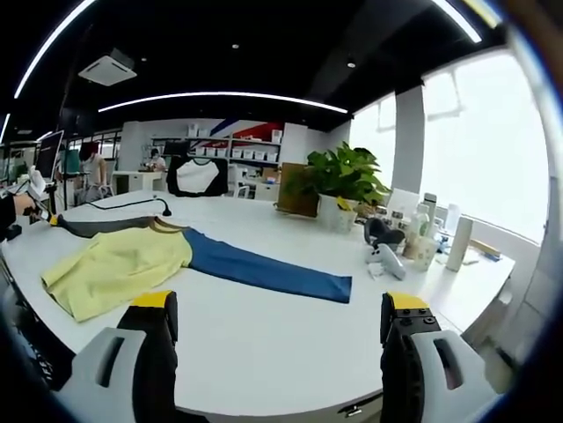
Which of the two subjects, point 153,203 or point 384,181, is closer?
point 153,203

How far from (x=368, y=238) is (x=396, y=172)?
234.5 centimetres

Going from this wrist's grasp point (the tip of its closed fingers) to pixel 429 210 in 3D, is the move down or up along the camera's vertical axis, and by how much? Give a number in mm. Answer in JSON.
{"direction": "up", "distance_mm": 57}

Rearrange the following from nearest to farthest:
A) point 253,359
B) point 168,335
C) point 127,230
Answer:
point 168,335 < point 253,359 < point 127,230

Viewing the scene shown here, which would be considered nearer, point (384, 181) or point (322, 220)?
point (322, 220)

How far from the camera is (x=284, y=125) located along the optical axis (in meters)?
5.129

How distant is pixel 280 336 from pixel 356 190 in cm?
63.4

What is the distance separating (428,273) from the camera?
0.366m

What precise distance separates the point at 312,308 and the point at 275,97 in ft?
13.254

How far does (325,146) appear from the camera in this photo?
5.334 metres

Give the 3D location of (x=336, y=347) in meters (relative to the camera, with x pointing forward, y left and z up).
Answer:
(0.175, -0.070, -0.168)

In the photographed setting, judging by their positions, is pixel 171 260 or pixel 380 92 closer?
pixel 171 260

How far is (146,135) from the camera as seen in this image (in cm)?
471.5

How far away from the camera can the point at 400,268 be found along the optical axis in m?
0.347

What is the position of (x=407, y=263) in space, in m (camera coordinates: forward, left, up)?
(0.444, -0.383, -0.157)

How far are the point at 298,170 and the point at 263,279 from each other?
26.63 inches

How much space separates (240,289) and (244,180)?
312.6cm

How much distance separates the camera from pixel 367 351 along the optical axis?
0.163 metres

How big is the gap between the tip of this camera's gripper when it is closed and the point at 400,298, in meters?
0.075

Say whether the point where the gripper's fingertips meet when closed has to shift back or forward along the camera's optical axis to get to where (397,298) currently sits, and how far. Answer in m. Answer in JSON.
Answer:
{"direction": "back", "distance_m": 0.041}

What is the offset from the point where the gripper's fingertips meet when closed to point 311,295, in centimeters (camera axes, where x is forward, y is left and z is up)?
(15.8, -4.3, -8.7)

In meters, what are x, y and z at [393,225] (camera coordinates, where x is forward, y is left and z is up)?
(0.611, -0.433, -0.055)

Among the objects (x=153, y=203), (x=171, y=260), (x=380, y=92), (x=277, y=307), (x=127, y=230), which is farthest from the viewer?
(x=380, y=92)

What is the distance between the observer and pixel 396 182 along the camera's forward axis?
2323 mm

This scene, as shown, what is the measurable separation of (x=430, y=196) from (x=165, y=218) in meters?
1.010

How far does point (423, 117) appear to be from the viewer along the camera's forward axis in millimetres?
1642

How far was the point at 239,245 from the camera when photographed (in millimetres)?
461
